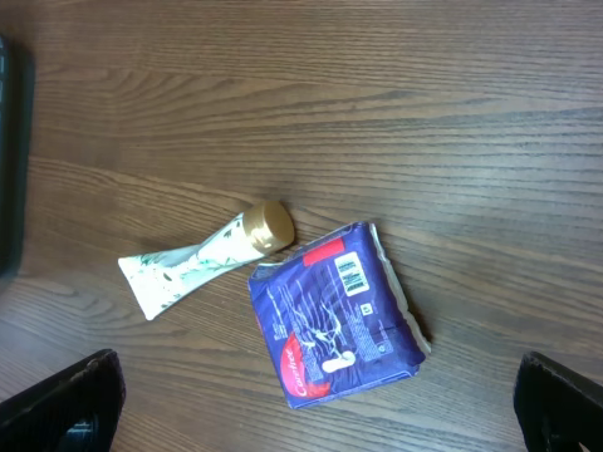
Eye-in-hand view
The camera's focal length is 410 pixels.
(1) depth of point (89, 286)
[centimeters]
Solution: 53.1 cm
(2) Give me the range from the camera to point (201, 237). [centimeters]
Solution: 45.7 cm
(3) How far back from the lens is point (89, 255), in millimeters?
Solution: 530 mm
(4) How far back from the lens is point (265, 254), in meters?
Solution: 0.382 m
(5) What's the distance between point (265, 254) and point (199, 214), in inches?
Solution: 4.6 in
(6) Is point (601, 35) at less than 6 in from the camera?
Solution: nope
